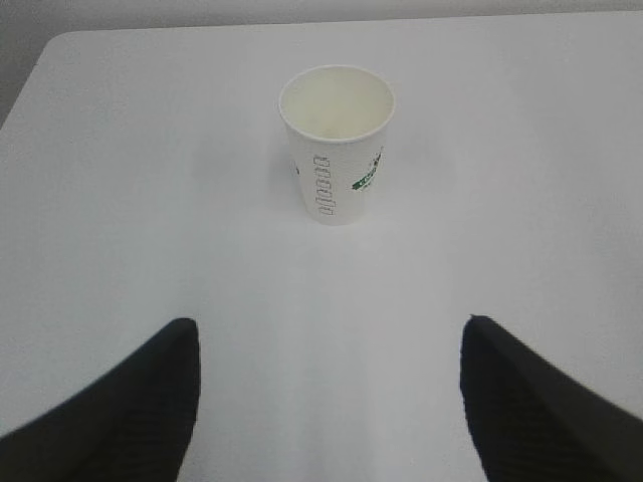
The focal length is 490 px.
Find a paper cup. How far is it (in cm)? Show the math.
Position in the image: (336, 107)
Endpoints: (326, 66), (365, 208)
Size in pixels = √((365 − 326)² + (208 − 66)²) = 147 px
Real size ≈ 12.3 cm
Distance from the camera = focal length × real size / size in pixels = 490 × 12.3 / 147 = 41.0 cm
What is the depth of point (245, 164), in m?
0.491
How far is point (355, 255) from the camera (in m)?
0.423
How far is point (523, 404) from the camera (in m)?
0.085
